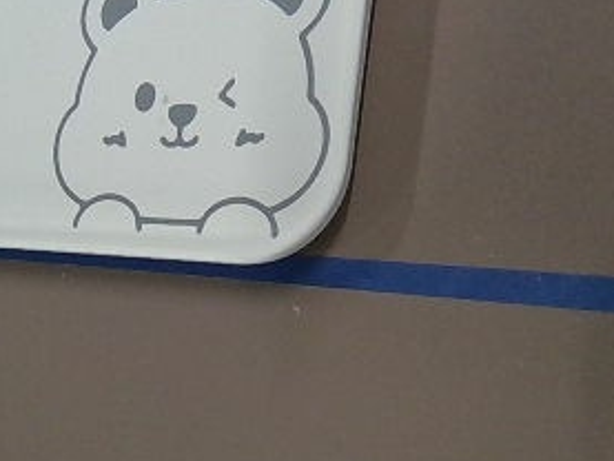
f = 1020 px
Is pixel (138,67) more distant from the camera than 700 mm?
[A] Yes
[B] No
B
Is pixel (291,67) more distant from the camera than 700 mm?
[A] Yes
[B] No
B
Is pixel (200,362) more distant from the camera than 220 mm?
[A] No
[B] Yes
B
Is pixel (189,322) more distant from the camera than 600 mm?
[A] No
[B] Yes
A
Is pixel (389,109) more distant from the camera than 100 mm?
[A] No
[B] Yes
B
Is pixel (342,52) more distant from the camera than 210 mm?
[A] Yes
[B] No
A
